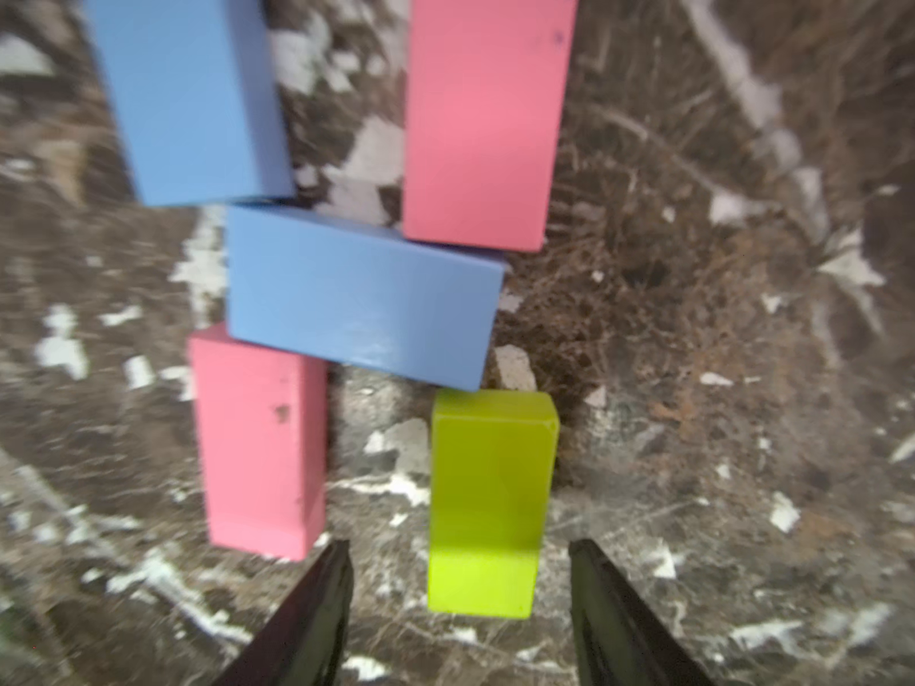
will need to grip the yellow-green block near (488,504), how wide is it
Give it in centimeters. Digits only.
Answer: 3.0
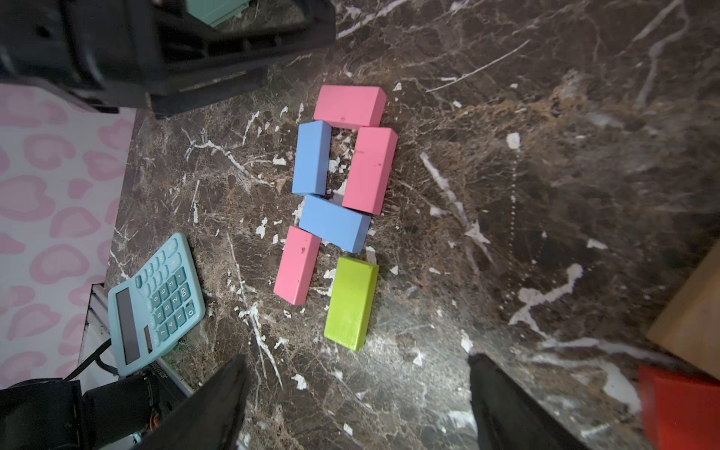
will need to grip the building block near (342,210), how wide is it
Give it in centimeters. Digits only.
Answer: 2.9
